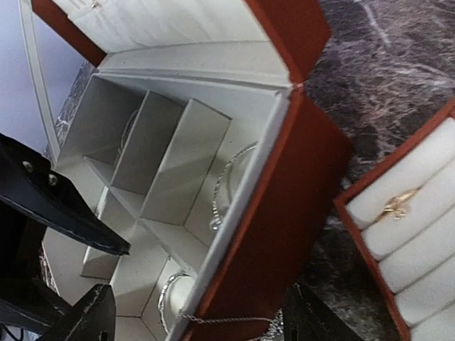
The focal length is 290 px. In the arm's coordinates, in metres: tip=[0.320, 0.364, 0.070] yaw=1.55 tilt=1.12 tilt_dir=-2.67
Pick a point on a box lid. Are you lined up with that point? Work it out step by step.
Box lid: at (113, 0)
Spot straight below the gripper: (202, 300)
Error right in the image ≈ -0.028 m
Error up in the image ≈ 0.153 m
Image right, in the arm's axes = (cos(yaw), sin(yaw)) = (cos(1.55), sin(1.55)) = (0.021, 1.000)
Image up, in the arm's axes = (-sin(yaw), cos(yaw)) = (-1.000, 0.021)
Move = error right × image right + error up × image up = -0.028 × (0.021, 1.000) + 0.153 × (-1.000, 0.021) = (-0.154, -0.025) m
Target = tip + move = (0.320, 0.364) + (-0.154, -0.025) = (0.166, 0.339) m
Length of the move = √((-0.154)² + (-0.025)²) = 0.156 m
Lined up (within 0.02 m)? 0.156 ≥ 0.02, so no
